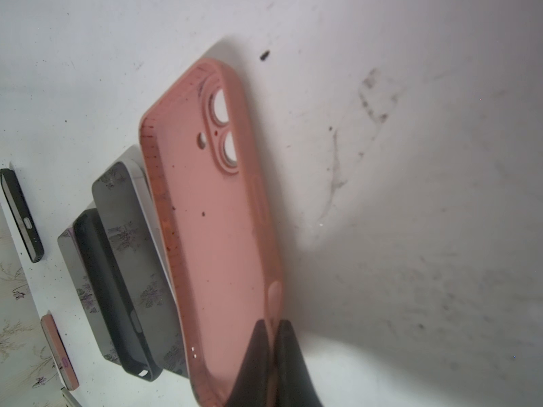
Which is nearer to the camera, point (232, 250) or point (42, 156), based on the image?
point (232, 250)

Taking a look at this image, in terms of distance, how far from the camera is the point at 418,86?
2.47 inches

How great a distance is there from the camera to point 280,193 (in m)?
0.095

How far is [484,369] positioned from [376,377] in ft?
0.114

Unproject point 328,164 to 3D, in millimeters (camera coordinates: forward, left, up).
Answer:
(81, -20, 13)

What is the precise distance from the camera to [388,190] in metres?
0.072

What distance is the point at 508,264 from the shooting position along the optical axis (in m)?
0.061

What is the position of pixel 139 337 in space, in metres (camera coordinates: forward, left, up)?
(0.196, 0.113, -0.108)

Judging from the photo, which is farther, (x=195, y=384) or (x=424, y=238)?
(x=195, y=384)

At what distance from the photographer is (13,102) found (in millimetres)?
294

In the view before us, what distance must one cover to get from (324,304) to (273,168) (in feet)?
0.186

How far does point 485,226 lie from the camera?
61 mm

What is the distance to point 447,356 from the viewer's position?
7.3cm

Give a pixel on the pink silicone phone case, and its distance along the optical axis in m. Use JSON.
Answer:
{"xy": [222, 229], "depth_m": 0.111}

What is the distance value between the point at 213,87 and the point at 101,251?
0.612 ft

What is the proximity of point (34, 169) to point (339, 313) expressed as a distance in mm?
418

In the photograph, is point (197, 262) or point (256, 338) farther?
point (197, 262)

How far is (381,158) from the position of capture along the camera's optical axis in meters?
0.072
